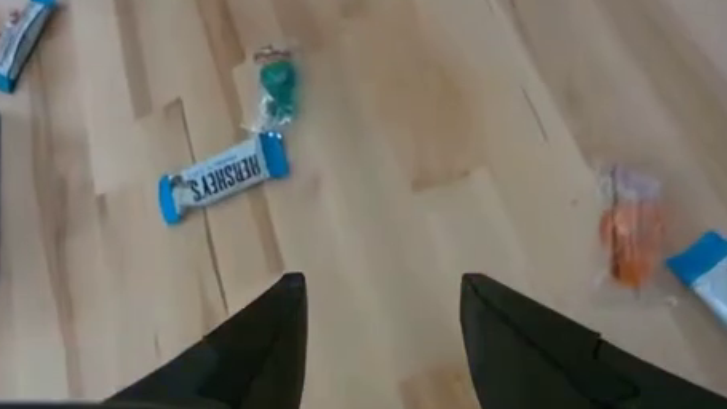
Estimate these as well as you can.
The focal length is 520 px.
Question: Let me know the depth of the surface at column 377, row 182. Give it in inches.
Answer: 12.0 inches

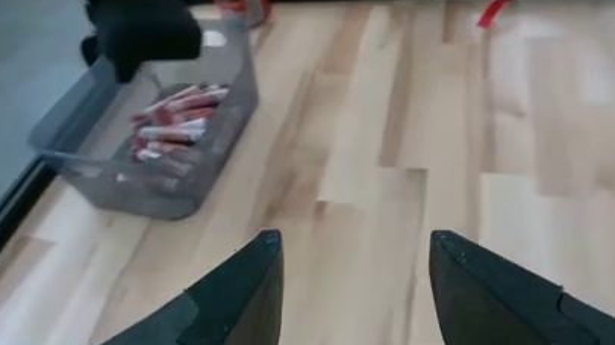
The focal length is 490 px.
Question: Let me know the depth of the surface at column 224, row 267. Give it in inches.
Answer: 3.3 inches

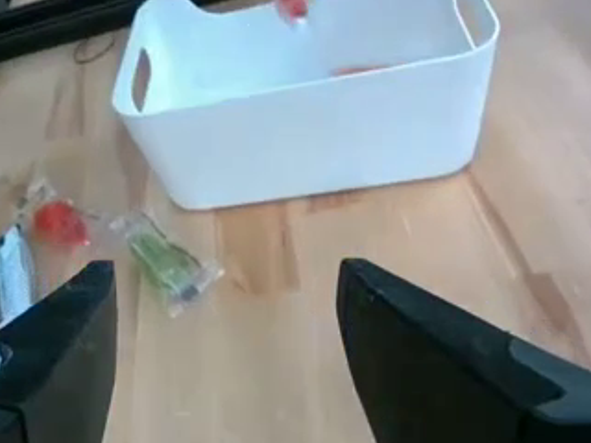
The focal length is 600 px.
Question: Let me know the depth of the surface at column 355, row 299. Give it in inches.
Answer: 4.1 inches

